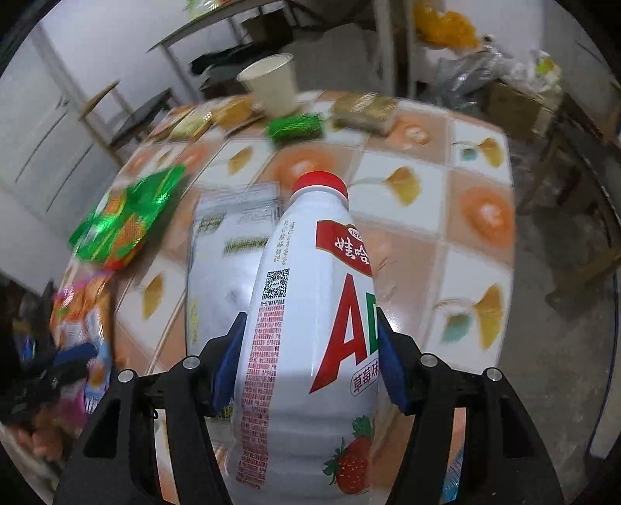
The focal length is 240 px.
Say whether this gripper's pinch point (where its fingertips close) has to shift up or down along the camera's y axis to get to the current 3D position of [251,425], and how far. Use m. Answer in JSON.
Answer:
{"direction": "down", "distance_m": 0.025}

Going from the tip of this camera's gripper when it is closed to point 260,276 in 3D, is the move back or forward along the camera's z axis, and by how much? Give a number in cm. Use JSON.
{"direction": "back", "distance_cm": 2.7}

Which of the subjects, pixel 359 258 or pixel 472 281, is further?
pixel 472 281

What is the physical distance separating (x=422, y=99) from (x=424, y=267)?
1.10 m

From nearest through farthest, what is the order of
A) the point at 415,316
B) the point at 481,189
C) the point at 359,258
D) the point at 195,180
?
the point at 359,258 < the point at 415,316 < the point at 481,189 < the point at 195,180

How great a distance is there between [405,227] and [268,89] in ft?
0.81

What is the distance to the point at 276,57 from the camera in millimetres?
248

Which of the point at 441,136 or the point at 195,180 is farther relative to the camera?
the point at 195,180

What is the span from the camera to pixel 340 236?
0.359ft

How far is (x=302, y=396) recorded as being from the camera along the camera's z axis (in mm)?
69

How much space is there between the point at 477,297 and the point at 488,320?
2.1 centimetres

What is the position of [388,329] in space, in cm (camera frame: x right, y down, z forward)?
(3.5, 3.1, 9.6)

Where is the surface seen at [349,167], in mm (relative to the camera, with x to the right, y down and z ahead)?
(43, -90, 228)

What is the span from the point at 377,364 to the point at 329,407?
0.092 ft

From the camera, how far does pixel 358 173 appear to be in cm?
22.2

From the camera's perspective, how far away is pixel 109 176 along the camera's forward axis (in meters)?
1.29

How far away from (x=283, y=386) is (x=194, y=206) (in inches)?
9.71

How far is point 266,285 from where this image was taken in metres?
0.10

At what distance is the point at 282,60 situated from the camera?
9.63 inches

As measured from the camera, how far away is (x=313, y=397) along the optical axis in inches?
2.70

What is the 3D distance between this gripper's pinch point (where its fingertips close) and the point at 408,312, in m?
0.07

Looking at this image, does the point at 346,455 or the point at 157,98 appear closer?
the point at 346,455

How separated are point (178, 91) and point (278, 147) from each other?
4.720 ft

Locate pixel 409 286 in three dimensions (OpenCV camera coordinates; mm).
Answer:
(74, 22, 162)

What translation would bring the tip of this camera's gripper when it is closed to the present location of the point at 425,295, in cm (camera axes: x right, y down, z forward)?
(8.4, -0.9, 2.7)

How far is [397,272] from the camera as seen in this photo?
0.17 m

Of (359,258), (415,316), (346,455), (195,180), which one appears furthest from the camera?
(195,180)
